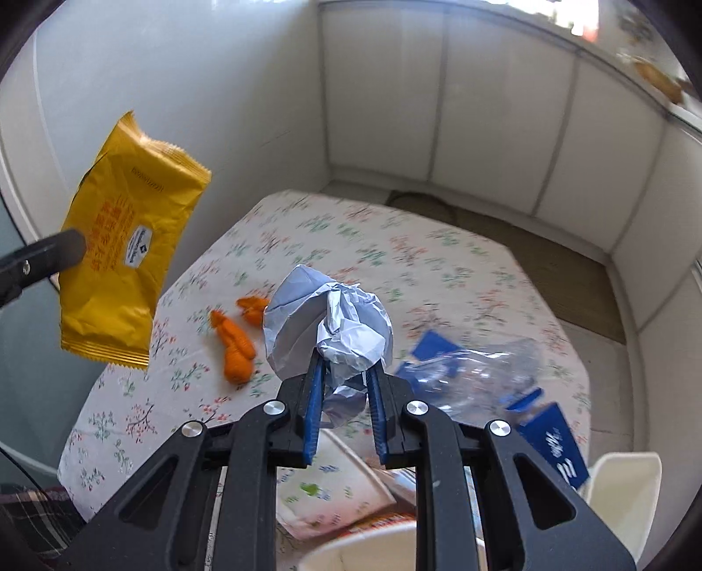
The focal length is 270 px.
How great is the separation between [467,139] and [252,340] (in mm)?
820

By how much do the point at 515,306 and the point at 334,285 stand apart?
0.30 meters

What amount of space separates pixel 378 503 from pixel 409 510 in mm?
32

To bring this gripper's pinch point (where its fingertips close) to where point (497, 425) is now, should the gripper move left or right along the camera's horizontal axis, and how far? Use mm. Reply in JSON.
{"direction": "right", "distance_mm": 43}

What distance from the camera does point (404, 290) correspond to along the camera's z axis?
12.76 inches

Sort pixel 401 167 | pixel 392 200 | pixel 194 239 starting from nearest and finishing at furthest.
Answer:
pixel 194 239
pixel 401 167
pixel 392 200

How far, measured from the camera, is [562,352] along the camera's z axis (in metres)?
0.27

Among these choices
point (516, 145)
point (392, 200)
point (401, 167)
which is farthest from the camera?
point (392, 200)

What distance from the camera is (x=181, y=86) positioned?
0.33 metres

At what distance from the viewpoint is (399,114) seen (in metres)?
0.72

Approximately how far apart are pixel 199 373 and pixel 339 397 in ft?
0.76

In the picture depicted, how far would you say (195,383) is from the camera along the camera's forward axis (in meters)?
0.25

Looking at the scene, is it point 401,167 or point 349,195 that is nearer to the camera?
point 401,167

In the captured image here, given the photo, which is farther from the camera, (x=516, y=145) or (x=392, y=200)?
(x=392, y=200)

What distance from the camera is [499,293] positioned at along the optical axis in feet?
1.08

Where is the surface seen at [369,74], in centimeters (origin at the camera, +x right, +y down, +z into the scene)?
(7.2, -67.7, 64.7)

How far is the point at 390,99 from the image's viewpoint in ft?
2.28

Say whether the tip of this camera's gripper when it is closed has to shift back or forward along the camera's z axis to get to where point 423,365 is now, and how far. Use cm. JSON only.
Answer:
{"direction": "forward", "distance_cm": 8.1}

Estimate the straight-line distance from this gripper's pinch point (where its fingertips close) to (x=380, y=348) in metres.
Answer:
0.03

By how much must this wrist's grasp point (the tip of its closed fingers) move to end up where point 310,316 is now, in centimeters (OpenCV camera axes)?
(-1.8, -2.4, 0.0)

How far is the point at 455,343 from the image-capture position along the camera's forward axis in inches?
10.97

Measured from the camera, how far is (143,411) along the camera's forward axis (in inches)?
8.79

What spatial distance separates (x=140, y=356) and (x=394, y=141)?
915 millimetres

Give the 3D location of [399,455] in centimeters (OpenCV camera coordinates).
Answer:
(1.5, 4.5, 6.3)

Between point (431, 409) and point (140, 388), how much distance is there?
1.096ft

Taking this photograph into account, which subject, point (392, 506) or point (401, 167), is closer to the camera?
point (392, 506)

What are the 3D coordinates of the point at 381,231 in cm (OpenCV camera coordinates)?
(5.2, -8.7, 39.3)
